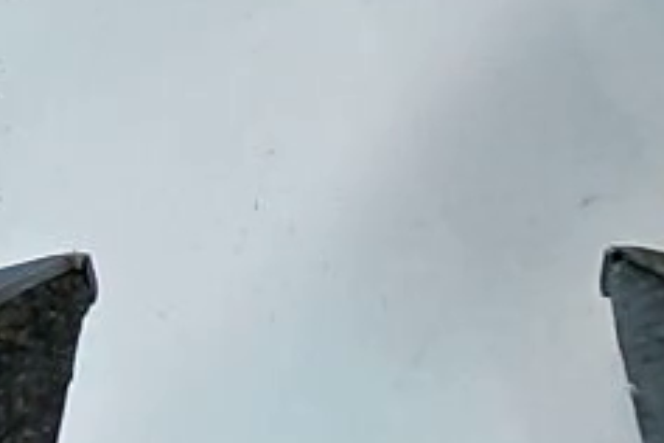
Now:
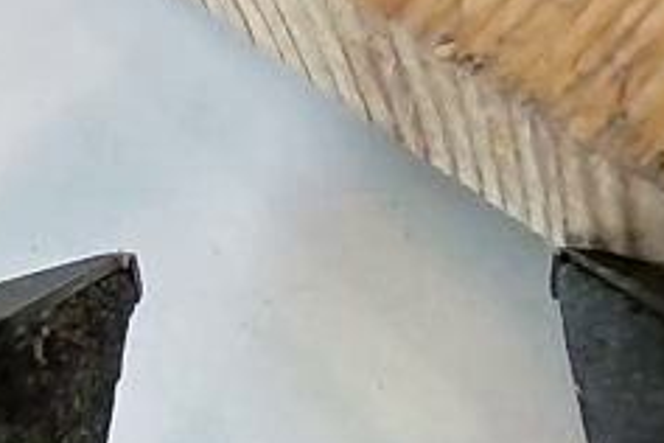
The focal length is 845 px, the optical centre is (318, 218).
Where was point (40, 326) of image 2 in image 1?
on the gripper
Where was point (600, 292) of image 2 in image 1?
on the gripper
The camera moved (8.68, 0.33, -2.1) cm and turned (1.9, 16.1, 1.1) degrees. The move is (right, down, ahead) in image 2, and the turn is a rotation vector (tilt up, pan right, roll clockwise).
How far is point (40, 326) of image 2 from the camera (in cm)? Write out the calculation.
Match in image 1: it moves with the camera, so can't triangulate
Estimated depth ~ 7.4 cm
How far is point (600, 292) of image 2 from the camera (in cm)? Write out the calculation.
Match in image 1: it moves with the camera, so can't triangulate
Estimated depth ~ 8.6 cm
